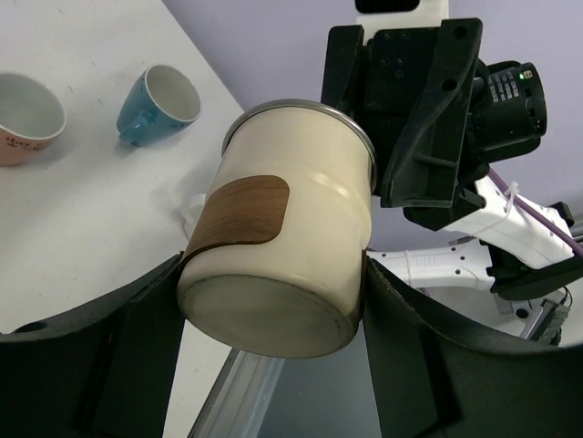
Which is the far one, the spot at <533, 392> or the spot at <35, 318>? the spot at <35, 318>
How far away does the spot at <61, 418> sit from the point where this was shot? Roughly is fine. 0.07 m
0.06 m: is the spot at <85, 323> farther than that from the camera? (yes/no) yes
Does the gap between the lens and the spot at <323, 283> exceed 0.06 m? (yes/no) yes
